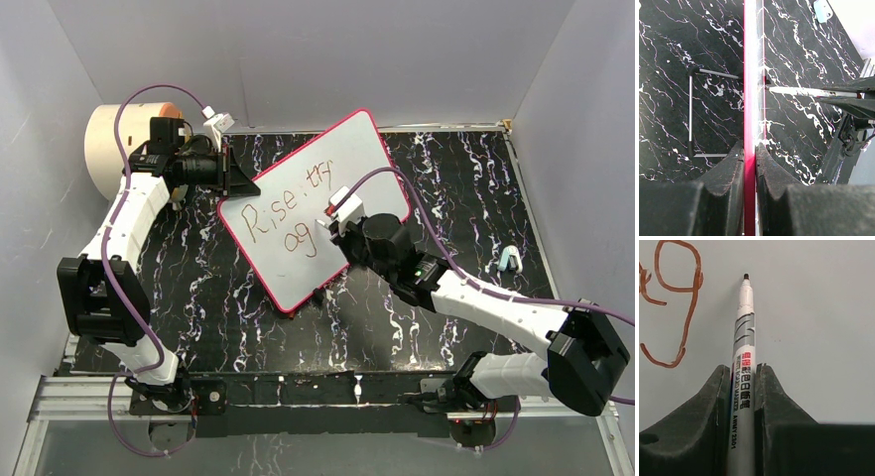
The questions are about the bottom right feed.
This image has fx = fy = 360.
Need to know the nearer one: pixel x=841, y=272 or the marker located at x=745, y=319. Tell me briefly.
It's the marker located at x=745, y=319.
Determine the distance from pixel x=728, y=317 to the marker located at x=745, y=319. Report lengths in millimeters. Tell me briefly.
Just about 52 millimetres.
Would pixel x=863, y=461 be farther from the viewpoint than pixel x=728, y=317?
No.
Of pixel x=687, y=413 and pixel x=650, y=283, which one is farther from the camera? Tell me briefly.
Pixel x=650, y=283, I'd say.
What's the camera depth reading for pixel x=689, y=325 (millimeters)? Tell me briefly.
Looks like 221 millimetres.
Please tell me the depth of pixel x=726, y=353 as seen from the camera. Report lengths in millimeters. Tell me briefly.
It's 235 millimetres away.
